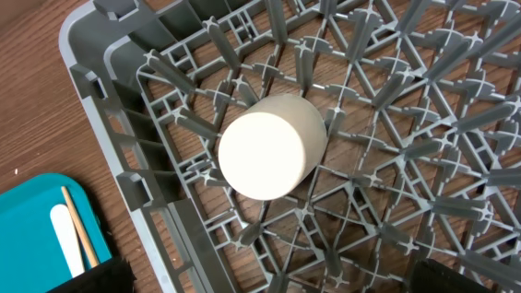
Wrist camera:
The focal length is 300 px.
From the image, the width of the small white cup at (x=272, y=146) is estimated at 5.5 centimeters.
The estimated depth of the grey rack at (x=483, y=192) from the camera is 26.8 centimeters.
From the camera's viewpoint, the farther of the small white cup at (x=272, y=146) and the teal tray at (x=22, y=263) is the teal tray.
